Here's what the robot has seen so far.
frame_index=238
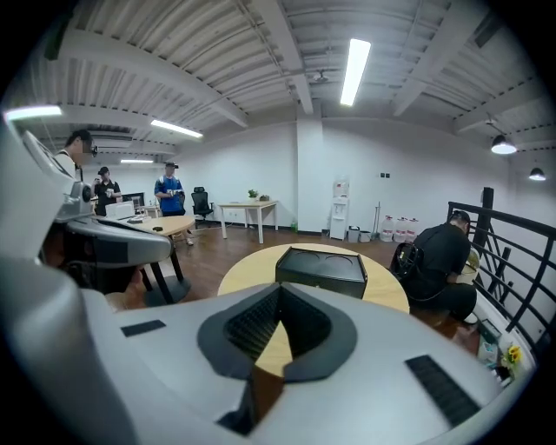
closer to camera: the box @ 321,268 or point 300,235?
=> the box @ 321,268
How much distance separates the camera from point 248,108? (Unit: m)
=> about 2.49m
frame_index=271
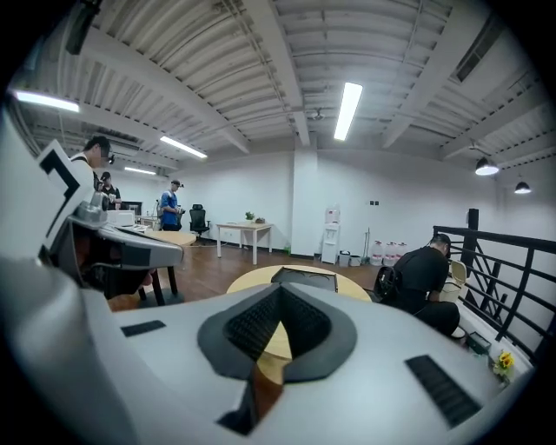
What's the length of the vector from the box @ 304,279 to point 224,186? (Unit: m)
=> about 3.92m
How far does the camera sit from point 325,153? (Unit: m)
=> about 2.84m
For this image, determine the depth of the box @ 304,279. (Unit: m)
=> about 0.48m
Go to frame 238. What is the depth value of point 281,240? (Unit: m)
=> about 2.62m
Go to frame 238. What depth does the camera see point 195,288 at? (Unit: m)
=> about 1.25m
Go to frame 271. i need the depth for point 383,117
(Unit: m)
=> about 1.71m
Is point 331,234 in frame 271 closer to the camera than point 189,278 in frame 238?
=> no
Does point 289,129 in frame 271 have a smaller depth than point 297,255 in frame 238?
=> no
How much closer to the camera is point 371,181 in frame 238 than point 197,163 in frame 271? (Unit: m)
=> 1.82m
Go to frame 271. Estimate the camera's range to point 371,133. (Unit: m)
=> about 2.29m
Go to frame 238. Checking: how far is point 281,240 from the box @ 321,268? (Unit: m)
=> about 2.30m
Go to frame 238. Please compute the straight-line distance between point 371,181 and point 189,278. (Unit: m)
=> about 3.53m
